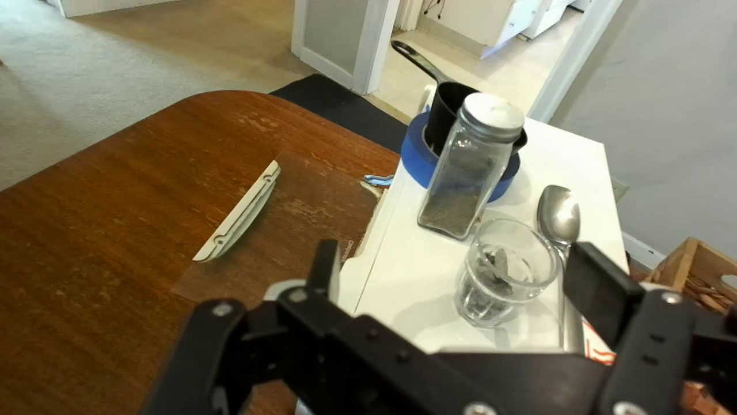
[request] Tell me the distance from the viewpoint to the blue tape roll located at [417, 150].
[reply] About 36.9 cm
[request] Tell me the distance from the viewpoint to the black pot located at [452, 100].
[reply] About 37.7 cm
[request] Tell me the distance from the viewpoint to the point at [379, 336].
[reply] About 9.1 cm
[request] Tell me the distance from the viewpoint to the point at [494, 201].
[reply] About 38.2 cm
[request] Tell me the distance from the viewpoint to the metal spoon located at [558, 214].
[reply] About 35.8 cm
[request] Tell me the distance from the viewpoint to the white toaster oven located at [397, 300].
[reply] About 28.3 cm
